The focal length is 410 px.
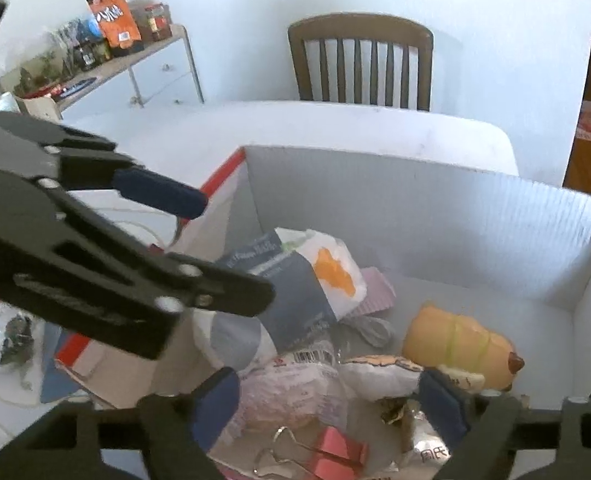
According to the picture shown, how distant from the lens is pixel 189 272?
0.453ft

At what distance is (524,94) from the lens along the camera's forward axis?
1027mm

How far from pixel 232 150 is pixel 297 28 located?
785mm

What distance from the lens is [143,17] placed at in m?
1.182

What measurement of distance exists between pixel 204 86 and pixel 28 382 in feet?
4.378

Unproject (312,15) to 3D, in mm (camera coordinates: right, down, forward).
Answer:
(37, -696, 1123)

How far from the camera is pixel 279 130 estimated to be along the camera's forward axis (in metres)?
0.567

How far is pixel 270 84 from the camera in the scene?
52.75 inches

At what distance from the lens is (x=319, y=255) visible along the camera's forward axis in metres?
0.253

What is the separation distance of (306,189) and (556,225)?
186 mm

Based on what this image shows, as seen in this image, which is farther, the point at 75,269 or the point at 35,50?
the point at 35,50

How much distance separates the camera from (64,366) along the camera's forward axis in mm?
176

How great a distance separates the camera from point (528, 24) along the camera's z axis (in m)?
0.885

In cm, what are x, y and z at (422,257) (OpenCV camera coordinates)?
(9.8, 1.3, 30.6)

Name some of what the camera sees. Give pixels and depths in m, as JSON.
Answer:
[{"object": "red binder clip", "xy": [334, 456], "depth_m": 0.205}, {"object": "yellow plush toy", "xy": [455, 344], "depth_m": 0.219}, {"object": "wooden chair", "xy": [361, 59], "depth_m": 1.161}, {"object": "pink wrapped packet", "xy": [285, 393], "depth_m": 0.220}]

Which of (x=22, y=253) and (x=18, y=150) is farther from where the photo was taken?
(x=18, y=150)

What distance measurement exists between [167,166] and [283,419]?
0.423m

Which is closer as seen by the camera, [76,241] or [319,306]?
[76,241]
